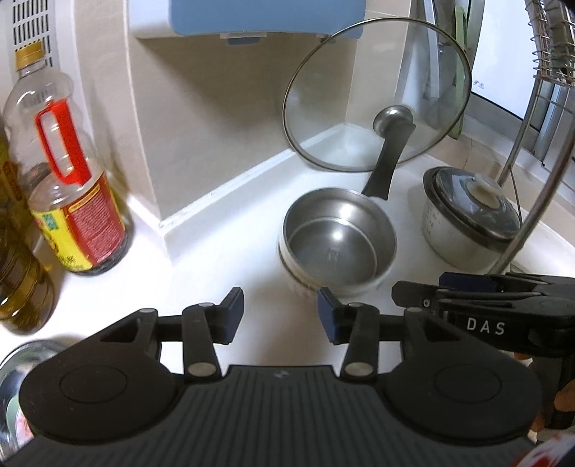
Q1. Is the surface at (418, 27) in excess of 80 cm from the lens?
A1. no

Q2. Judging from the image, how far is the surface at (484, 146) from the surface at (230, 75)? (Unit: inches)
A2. It's about 21.6 in.

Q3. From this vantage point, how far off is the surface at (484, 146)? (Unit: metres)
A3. Roughly 0.449 m from the viewpoint.

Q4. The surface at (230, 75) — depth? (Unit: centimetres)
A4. Around 26.4 cm.

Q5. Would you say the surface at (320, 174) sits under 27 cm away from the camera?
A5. no

